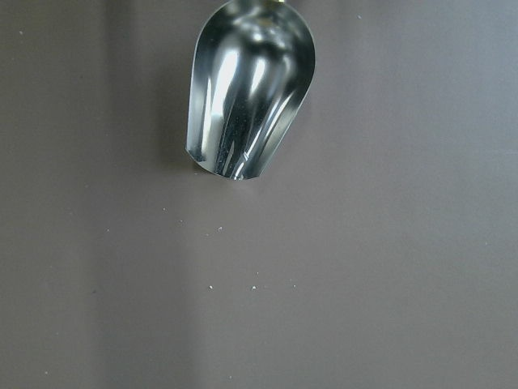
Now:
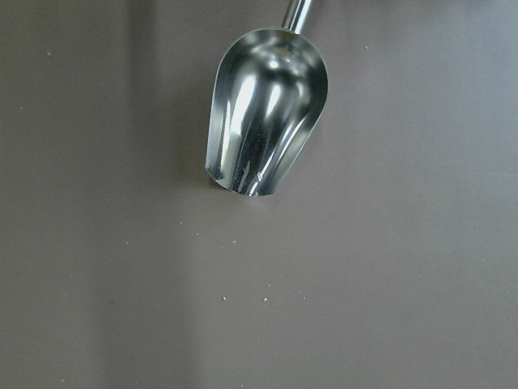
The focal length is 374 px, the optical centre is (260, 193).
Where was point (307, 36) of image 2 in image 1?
[293, 5]
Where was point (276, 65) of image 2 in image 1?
[260, 37]
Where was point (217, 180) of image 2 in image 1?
[199, 162]
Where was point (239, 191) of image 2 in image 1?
[223, 174]
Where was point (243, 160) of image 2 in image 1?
[227, 142]
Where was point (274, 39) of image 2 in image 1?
[257, 9]
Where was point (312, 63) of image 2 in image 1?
[299, 34]
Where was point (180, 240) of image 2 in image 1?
[163, 227]
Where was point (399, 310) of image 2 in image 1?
[396, 298]
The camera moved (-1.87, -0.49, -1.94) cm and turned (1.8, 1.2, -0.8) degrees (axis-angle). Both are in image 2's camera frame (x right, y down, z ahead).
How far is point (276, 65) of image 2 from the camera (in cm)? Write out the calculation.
Same point in image 1: (260, 37)
Lens distortion: small
Corrected for the turn = (260, 37) rotated by (-1.8, -1.2, 0.8) degrees = (254, 51)
Shift in x = 254 - 276 = -22 px
Pixels from centre = 254 - 260 = -6 px
Depth = (focal length * move right - pixels from centre * move ahead) / shift = (374 * (-1.87) - (-6) * (-1.94)) / (-22) = (-699.38 - 11.64) / (-22) = -711.02 / (-22) = 32.3 cm
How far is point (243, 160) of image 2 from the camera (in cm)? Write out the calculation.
Same point in image 1: (227, 142)
Lens distortion: small
Corrected for the turn = (227, 142) rotated by (-1.8, -1.2, 0.8) degrees = (220, 153)
Shift in x = 220 - 243 = -23 px
Pixels from centre = 220 - 260 = -40 px
Depth = (focal length * move right - pixels from centre * move ahead) / shift = (374 * (-1.87) - (-40) * (-1.94)) / (-23) = (-699.38 - 77.6) / (-23) = -776.98 / (-23) = 33.8 cm
